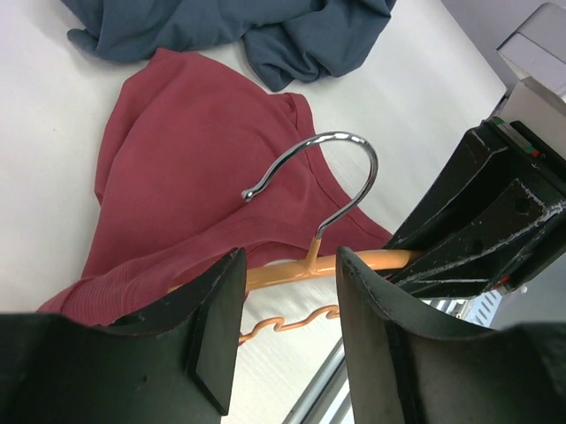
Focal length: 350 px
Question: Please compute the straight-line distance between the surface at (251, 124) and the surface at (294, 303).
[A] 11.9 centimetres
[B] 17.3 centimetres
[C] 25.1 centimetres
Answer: [B] 17.3 centimetres

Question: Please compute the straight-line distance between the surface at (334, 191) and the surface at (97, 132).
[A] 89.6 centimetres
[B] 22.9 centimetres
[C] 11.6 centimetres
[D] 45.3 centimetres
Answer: [B] 22.9 centimetres

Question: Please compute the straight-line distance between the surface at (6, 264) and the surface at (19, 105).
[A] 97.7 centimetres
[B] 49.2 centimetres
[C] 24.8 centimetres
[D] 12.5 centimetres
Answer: [D] 12.5 centimetres

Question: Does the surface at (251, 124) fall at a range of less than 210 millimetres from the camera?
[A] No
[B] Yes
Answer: [A] No

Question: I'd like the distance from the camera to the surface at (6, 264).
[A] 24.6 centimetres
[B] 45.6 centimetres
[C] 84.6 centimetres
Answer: [A] 24.6 centimetres

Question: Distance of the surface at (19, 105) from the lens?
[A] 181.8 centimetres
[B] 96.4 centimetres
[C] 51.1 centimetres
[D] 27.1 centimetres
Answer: [D] 27.1 centimetres

